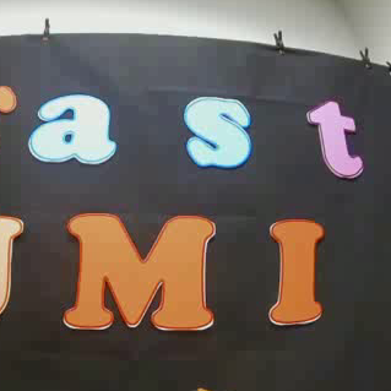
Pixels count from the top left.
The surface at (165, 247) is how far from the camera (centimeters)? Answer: 90.6 centimeters
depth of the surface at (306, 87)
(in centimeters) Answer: 125.5 centimeters
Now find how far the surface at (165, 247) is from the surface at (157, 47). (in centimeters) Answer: 73.3 centimeters
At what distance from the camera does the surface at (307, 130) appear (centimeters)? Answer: 117.3 centimeters
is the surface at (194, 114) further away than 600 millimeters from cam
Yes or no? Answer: Yes
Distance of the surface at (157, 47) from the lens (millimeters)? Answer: 1196 millimeters
